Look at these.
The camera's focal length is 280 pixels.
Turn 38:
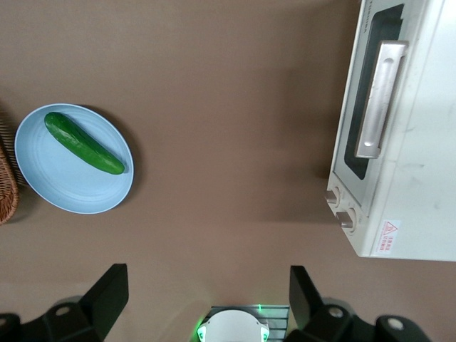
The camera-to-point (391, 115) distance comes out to 31.2 cm.
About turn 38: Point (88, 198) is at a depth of 56.9 cm.
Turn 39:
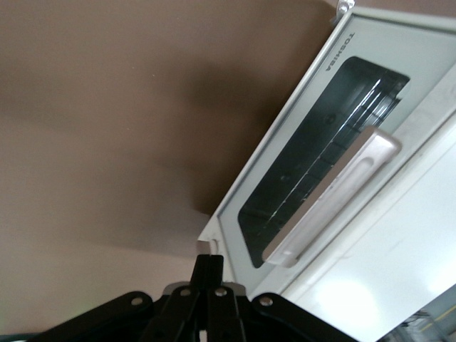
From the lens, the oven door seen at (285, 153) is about 32.6 cm away.
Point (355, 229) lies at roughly 20.2 cm from the camera.
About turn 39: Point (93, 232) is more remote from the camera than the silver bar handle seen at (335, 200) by 20.1 cm.
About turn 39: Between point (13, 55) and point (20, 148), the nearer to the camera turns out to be point (13, 55).
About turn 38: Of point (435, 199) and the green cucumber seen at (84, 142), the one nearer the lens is point (435, 199).
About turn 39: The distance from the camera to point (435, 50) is 19.0 cm.
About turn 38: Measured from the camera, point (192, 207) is 58.6 cm away.
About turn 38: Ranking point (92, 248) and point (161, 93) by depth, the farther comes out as point (92, 248).
